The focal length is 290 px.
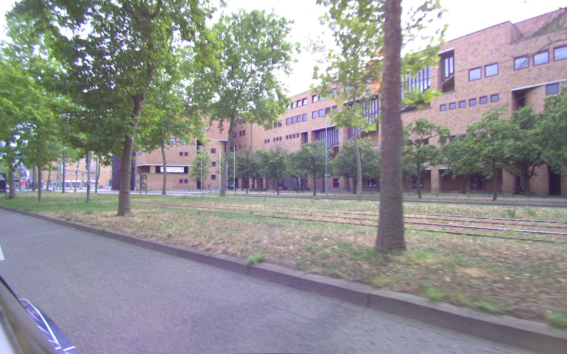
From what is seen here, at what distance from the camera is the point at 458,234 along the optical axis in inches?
294

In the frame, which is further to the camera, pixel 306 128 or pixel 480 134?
pixel 306 128

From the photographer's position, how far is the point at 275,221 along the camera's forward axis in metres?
10.4

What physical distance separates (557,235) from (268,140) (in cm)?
6675

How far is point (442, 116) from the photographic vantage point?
4092 cm

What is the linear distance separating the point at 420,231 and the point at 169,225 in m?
7.41

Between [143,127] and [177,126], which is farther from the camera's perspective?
[177,126]

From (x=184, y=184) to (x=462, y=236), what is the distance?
234ft

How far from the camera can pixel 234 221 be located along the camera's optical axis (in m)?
10.0

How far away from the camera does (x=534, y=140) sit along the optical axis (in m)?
22.0

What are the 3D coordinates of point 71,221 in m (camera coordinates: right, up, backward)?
(-7.84, -1.67, -11.13)

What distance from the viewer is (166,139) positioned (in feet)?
111

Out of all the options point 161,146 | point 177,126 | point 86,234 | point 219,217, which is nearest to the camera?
point 86,234

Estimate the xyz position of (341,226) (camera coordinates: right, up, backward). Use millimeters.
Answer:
(1869, -1474, -8877)

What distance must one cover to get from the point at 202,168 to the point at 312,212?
173 ft

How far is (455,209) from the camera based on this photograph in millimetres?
13228

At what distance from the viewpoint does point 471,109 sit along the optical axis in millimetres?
38276

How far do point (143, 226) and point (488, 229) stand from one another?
10.1 metres

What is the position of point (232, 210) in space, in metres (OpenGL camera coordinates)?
(-2.58, -1.85, -16.23)

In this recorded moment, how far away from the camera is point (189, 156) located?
73.5 metres

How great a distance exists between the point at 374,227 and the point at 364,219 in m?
2.39

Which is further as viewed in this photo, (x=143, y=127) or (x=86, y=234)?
(x=143, y=127)

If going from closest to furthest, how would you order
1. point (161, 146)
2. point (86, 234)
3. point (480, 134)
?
point (86, 234) < point (161, 146) < point (480, 134)
